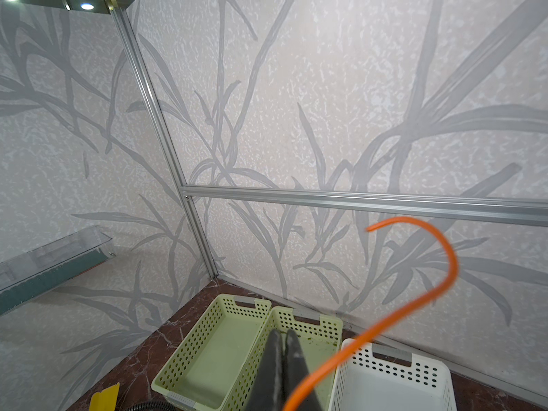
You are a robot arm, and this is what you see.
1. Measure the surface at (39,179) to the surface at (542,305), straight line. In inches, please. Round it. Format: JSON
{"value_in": 46}
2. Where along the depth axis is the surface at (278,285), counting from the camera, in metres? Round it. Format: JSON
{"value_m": 0.84}
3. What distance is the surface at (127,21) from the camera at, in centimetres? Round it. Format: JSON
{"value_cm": 74}
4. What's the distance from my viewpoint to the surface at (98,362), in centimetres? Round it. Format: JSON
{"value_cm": 76}
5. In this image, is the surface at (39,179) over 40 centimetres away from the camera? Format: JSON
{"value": true}
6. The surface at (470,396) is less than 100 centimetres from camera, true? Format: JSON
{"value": true}
